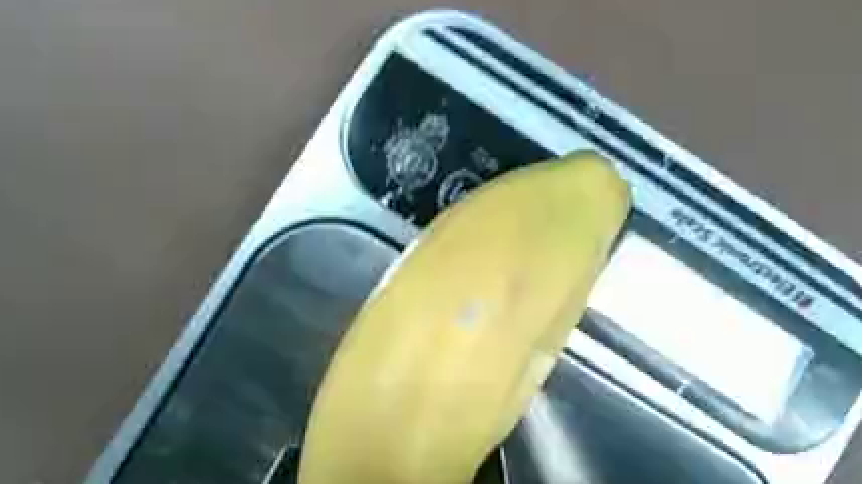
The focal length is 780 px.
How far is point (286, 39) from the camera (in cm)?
20.2
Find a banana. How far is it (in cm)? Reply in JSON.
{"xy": [455, 342], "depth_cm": 13.3}
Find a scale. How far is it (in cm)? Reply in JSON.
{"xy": [193, 402], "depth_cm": 17.3}
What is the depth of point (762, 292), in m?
0.184
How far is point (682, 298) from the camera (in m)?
0.182
